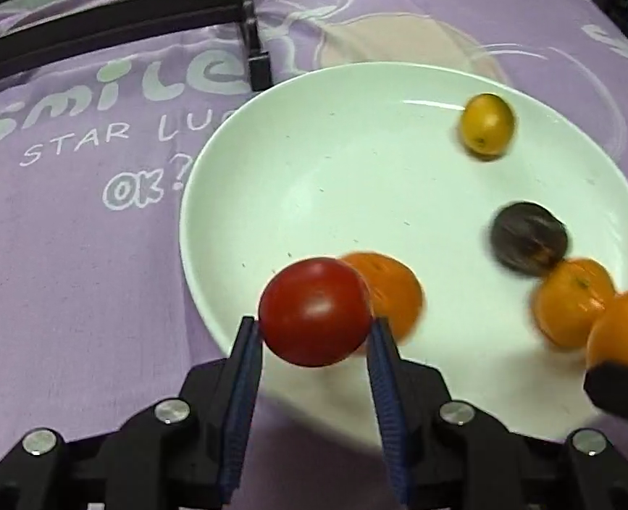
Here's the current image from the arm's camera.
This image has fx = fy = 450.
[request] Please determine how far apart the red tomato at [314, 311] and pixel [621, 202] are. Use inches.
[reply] Roughly 8.5 in.
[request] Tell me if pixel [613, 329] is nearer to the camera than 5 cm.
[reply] no
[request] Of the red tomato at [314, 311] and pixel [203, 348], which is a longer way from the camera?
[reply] The farther one is pixel [203, 348].
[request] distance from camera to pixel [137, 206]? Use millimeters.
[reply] Looks like 238 mm.
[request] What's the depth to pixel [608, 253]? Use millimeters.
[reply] Close to 213 mm.
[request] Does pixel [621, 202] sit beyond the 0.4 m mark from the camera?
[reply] no
